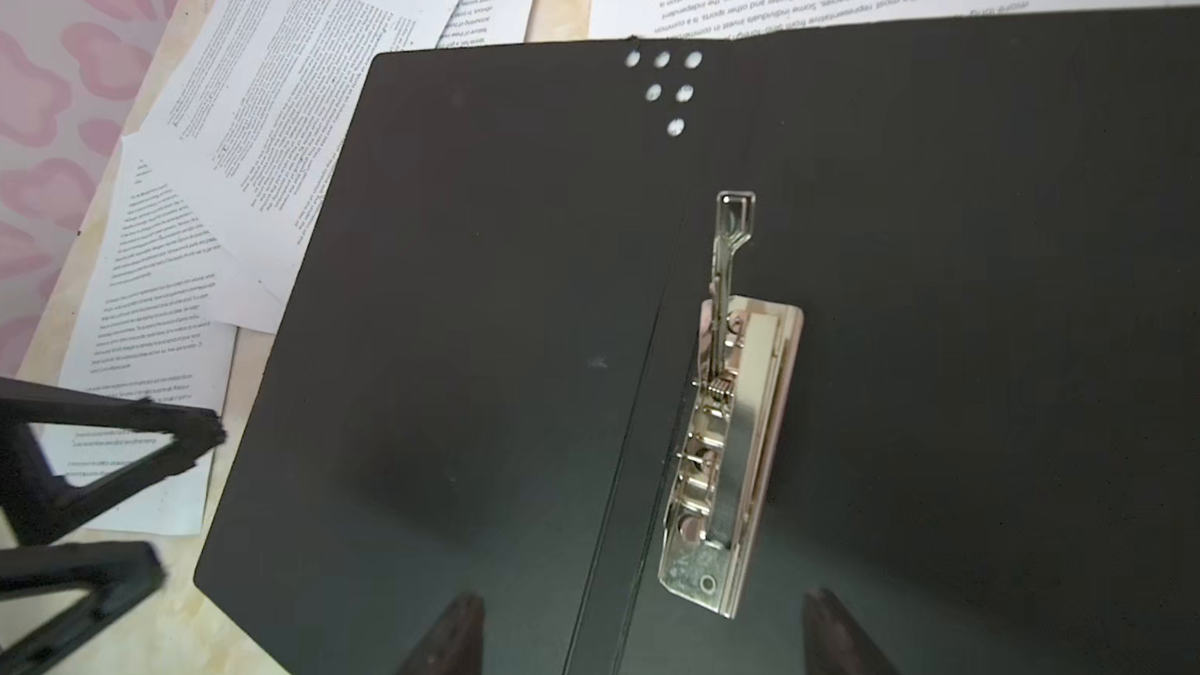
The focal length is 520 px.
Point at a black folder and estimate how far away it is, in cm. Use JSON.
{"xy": [1069, 219], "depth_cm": 15.5}
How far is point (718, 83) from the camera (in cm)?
21.7
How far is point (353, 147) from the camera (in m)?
0.309
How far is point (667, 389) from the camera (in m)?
0.196
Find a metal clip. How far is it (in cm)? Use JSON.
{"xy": [752, 334], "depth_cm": 18.3}
